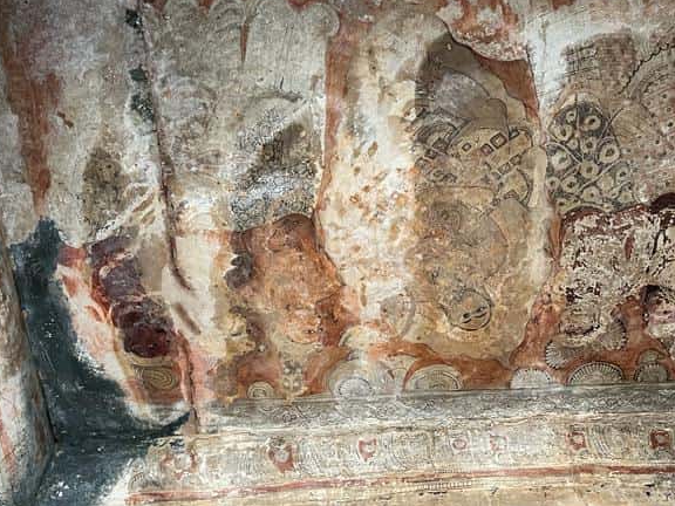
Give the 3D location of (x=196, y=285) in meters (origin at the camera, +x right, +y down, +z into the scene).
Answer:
(-0.46, 0.10, 2.48)

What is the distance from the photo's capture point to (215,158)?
228 centimetres

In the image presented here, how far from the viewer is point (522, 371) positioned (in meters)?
2.66

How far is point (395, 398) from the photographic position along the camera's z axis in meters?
2.72

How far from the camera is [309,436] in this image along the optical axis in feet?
8.96

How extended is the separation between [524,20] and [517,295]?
3.02ft

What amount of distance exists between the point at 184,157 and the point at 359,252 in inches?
24.7

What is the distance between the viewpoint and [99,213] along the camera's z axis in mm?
2360

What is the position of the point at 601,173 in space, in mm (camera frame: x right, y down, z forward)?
(841, -252, 2312)

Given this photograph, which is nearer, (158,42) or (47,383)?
(158,42)

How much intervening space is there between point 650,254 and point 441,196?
75cm

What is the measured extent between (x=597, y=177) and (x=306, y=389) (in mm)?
1237

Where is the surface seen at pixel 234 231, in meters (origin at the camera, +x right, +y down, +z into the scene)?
(-0.32, -0.07, 2.39)

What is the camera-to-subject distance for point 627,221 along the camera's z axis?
2.39 meters

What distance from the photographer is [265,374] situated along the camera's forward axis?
2651 millimetres

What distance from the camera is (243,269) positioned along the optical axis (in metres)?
2.45

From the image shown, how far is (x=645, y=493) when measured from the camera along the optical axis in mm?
2570

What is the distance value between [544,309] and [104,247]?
1466mm

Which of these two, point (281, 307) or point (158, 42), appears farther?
point (281, 307)

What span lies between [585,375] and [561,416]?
18cm

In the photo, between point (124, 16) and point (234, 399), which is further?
point (234, 399)
